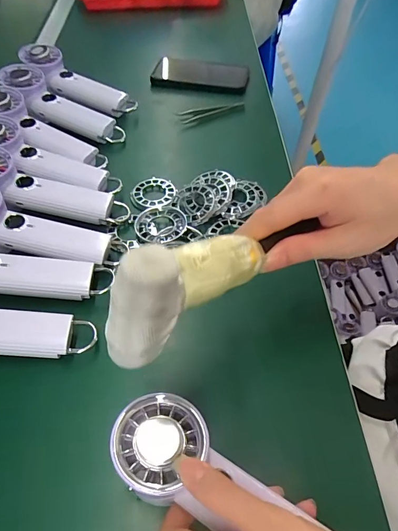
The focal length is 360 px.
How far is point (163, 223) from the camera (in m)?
0.409
